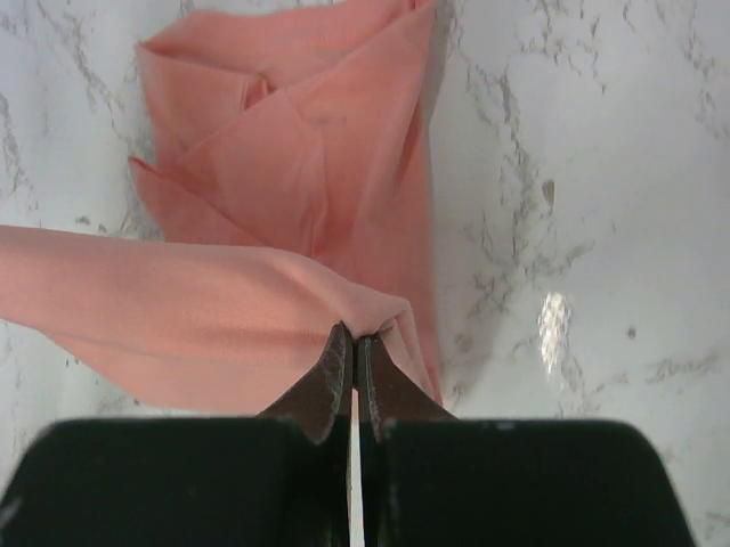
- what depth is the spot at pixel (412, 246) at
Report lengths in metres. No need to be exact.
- 0.29 metres
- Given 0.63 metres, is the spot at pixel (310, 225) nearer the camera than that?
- yes
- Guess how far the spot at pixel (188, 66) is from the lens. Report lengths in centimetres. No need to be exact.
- 32 centimetres
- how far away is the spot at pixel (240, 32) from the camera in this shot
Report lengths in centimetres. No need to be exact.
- 30 centimetres
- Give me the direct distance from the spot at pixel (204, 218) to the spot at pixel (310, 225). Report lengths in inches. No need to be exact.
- 3 inches
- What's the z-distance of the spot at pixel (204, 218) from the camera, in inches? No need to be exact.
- 13 inches
